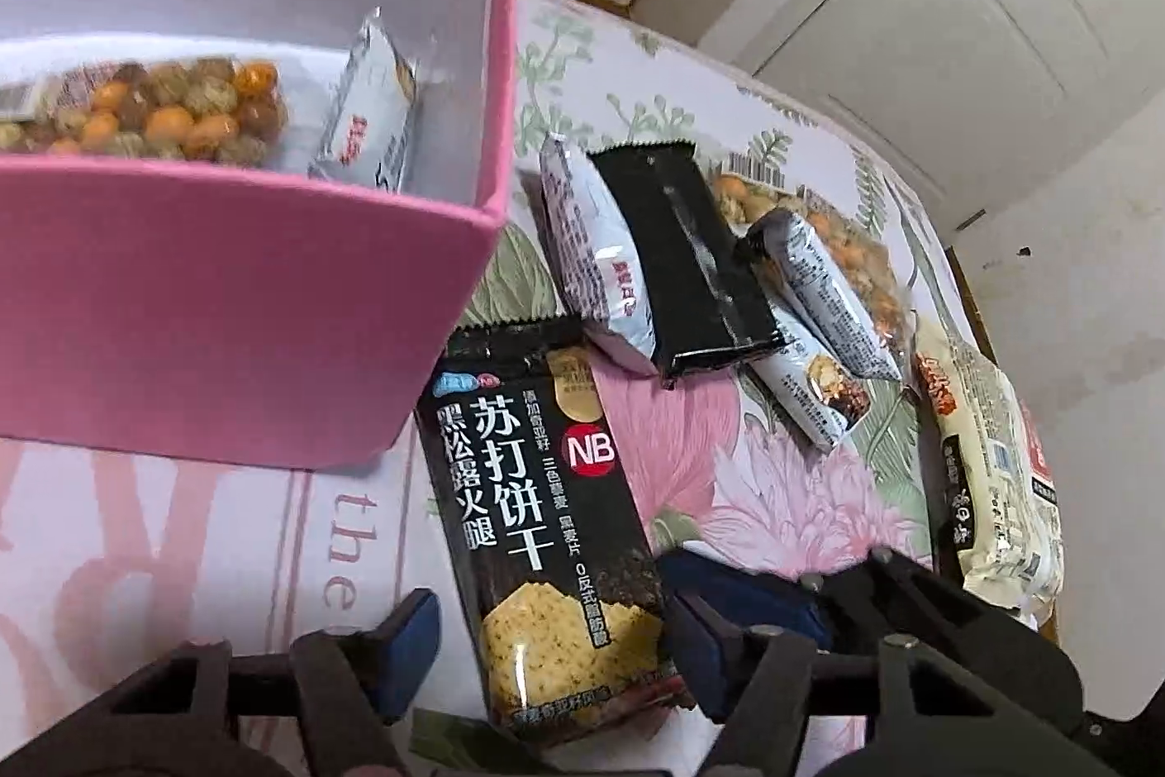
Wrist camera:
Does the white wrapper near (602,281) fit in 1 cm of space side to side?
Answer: No.
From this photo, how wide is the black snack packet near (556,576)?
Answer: 5.3 cm.
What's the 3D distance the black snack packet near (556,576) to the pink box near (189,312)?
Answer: 11.2 cm.
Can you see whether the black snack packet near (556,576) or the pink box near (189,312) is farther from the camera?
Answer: The black snack packet.
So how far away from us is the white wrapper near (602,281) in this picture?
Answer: 20.1 cm.
